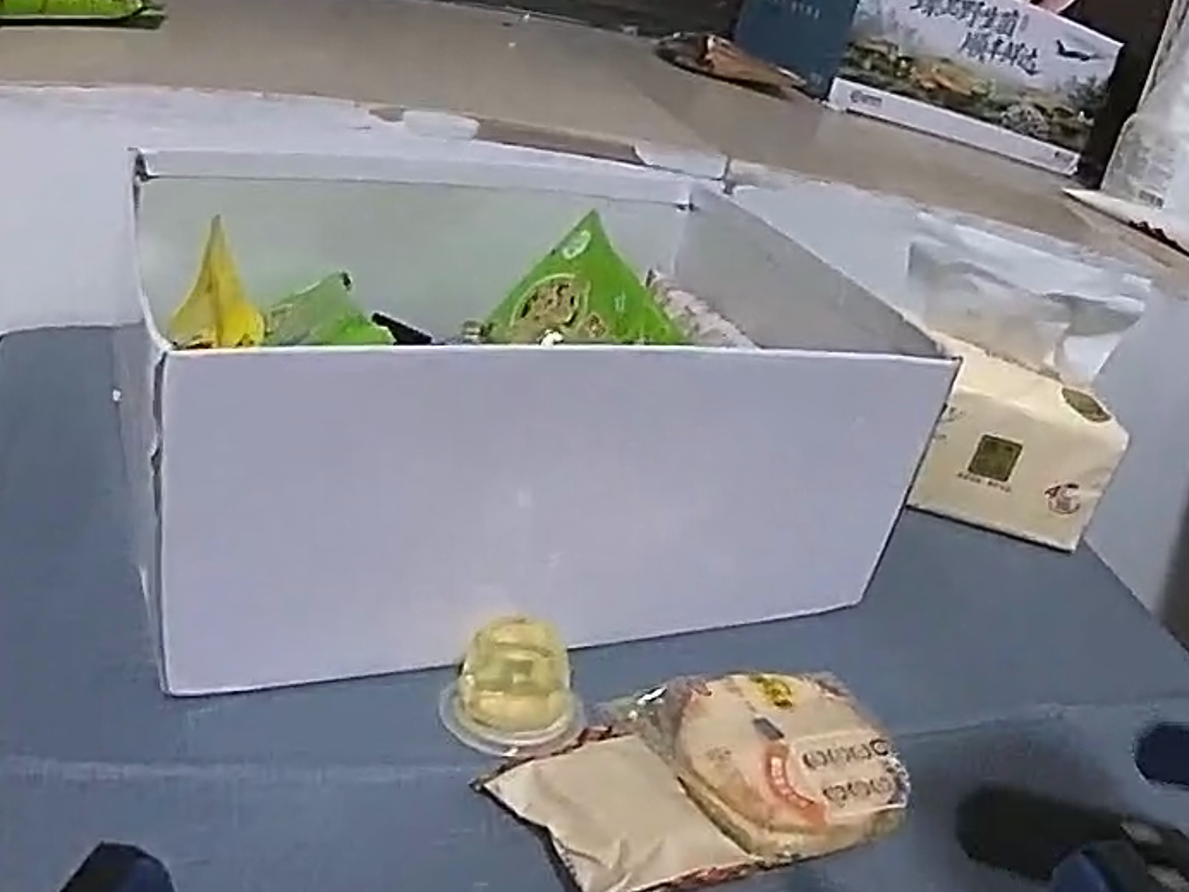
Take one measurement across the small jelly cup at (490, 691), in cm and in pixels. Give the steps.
Actual size ≈ 4.3 cm
Edges: (442, 701), (571, 675)
Size in pixels = √((571 − 442)² + (701 − 675)²) = 132 px
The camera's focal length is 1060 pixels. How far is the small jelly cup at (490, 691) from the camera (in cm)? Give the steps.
Distance from the camera = focal length × actual size / size in pixels = 1060 × 4.3 / 132 = 34.5 cm
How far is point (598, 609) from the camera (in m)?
0.373
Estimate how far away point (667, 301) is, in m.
0.497
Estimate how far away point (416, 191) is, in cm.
45.6
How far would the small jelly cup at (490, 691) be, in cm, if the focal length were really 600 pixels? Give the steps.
Distance from the camera = focal length × actual size / size in pixels = 600 × 4.3 / 132 = 19.5 cm
